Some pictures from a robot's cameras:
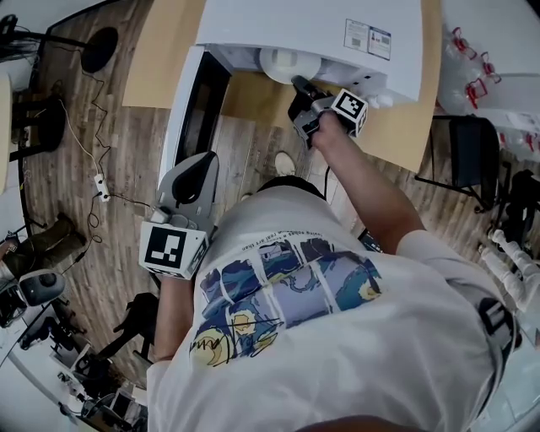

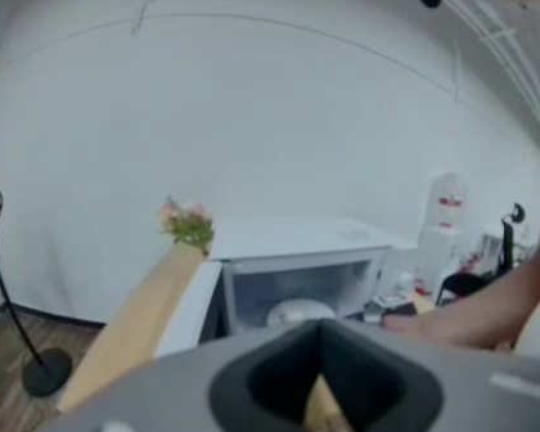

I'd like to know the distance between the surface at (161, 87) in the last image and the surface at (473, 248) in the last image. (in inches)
119.5 inches
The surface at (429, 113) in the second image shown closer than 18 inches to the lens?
No
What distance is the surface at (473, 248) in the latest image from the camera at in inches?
54.1 inches
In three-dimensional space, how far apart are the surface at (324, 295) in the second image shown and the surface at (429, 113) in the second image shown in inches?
63.1 inches
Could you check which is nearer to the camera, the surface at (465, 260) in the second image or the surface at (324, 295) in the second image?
The surface at (324, 295) in the second image
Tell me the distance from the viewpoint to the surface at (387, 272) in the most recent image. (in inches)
13.6 inches
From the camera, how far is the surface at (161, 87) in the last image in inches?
37.1 inches
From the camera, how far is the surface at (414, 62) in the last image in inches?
39.8 inches
